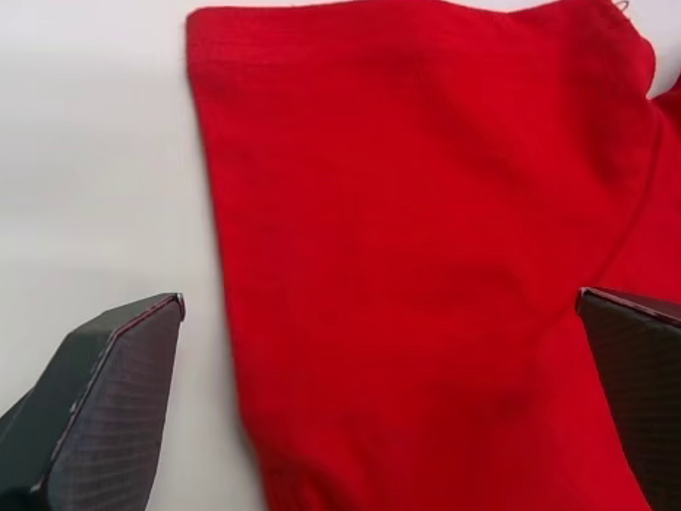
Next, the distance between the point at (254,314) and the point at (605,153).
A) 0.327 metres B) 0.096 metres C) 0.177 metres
B)

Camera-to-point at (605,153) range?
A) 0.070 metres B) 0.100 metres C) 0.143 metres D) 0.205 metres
C)

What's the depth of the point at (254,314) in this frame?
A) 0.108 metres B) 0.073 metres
A)

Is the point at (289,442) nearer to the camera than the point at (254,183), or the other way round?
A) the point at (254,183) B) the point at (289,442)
B)

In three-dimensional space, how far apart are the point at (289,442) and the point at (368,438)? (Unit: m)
0.013 metres

